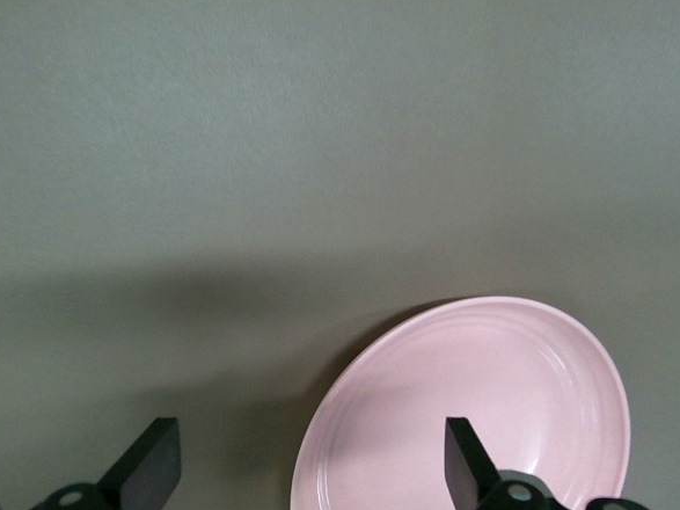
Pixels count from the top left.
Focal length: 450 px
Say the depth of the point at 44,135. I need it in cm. 18.6 centimetres
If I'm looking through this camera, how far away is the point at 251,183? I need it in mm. 209 millimetres
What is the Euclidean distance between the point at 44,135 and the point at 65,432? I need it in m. 0.133 metres
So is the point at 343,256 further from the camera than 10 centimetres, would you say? Yes
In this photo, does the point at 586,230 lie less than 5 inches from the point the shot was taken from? No
